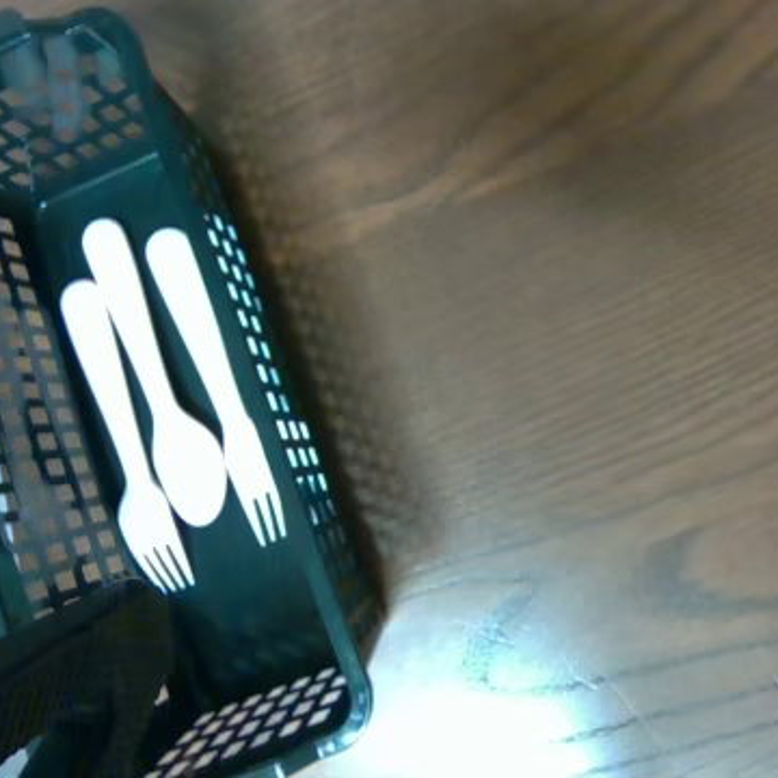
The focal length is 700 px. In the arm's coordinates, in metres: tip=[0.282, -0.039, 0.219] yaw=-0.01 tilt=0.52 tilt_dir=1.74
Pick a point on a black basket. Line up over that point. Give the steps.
Black basket: at (29, 139)
Where the gripper would land: (543, 503)
Gap right in the image ≈ -0.229 m
Gap up in the image ≈ 0.162 m
Image right, in the arm's axes = (cos(yaw), sin(yaw)) = (cos(-0.01), sin(-0.01)) = (1.000, -0.010)
Image up, in the arm's axes = (-sin(yaw), cos(yaw)) = (0.010, 1.000)
Move = gap right × image right + gap up × image up = -0.229 × (1.000, -0.010) + 0.162 × (0.010, 1.000) = (-0.227, 0.164) m
Goal = tip + move = (0.282, -0.039) + (-0.227, 0.164) = (0.055, 0.125) m
Length of the move = √((-0.227)² + 0.164²) = 0.280 m
Lined up to begin with (within 0.02 m)? 0.280 ≥ 0.02, so no
